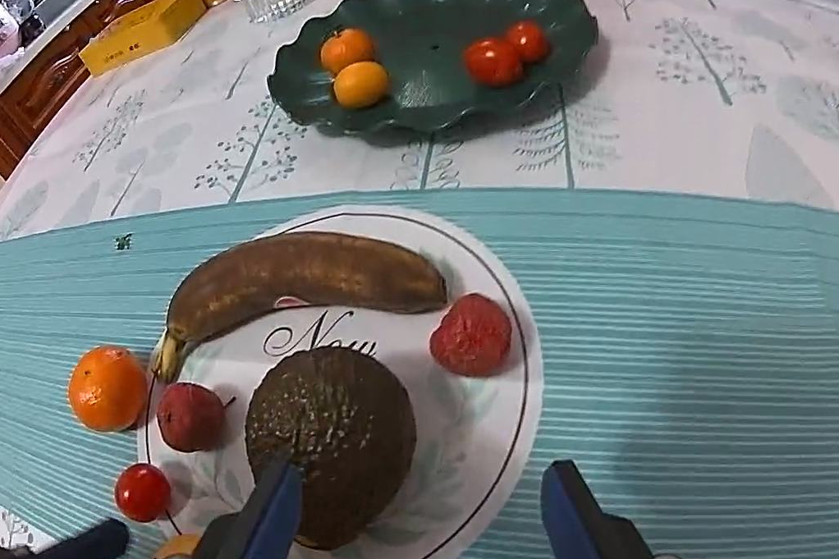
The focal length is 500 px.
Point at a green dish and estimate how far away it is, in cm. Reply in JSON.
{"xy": [436, 103], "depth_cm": 29.7}
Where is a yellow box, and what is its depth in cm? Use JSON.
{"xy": [136, 33], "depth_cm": 49.3}
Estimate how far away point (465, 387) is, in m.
0.206
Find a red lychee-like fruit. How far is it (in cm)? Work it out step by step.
Position in the image: (470, 336)
Edge pixels: (459, 375), (490, 298)
Apparent span = sqrt((490 - 459)^2 + (375 - 298)^2) = 83 px
Actual span ≈ 3.2 cm
Distance = focal length * actual span / apparent span = 500 * 3.2 / 83 = 19.3 cm
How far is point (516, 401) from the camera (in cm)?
19.9
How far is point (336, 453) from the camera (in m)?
0.151
